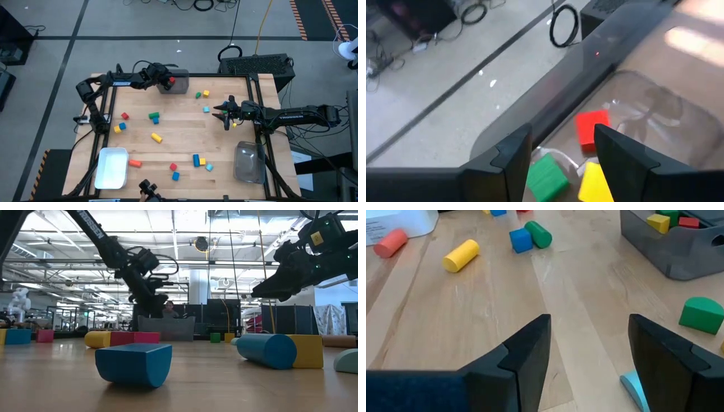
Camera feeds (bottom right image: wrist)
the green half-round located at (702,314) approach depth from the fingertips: 12.1 cm
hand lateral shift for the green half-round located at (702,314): right by 13.1 cm
